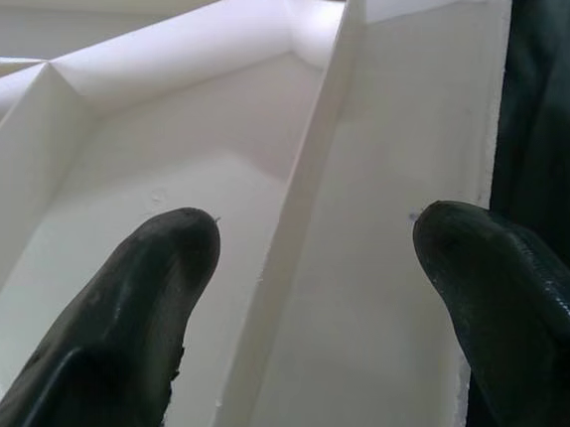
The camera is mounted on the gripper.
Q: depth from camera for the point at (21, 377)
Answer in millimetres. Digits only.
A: 59
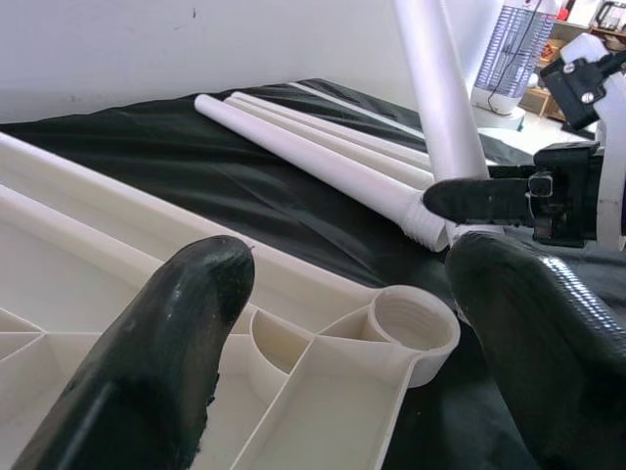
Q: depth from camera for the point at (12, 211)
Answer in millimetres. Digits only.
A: 330
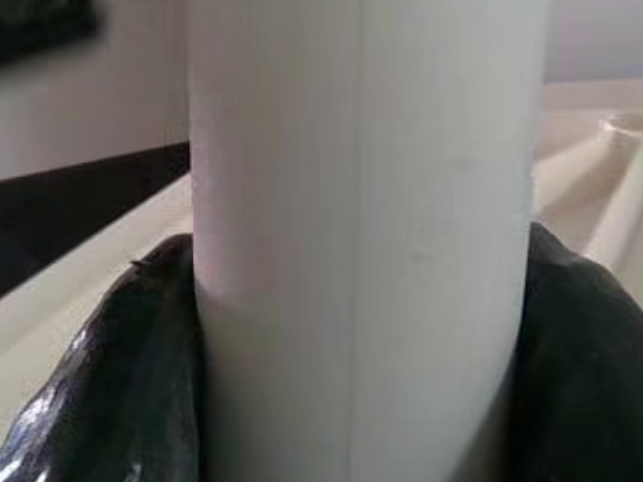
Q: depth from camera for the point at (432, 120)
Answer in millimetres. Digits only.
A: 64
